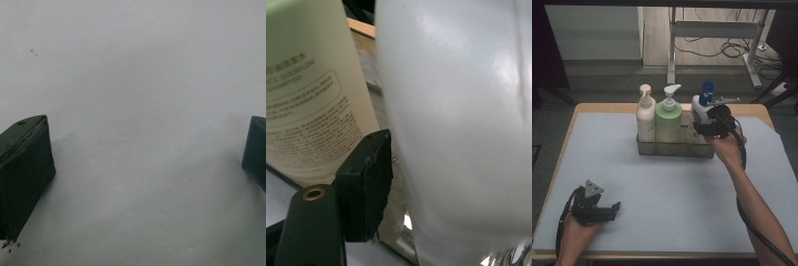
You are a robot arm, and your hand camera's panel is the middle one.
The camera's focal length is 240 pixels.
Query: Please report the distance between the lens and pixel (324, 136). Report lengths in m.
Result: 0.135 m
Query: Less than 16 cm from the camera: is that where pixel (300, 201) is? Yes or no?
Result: Yes
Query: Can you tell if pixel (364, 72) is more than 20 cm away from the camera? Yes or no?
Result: Yes
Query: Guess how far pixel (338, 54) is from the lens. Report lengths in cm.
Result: 11.4 cm
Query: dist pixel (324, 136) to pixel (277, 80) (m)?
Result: 0.042 m
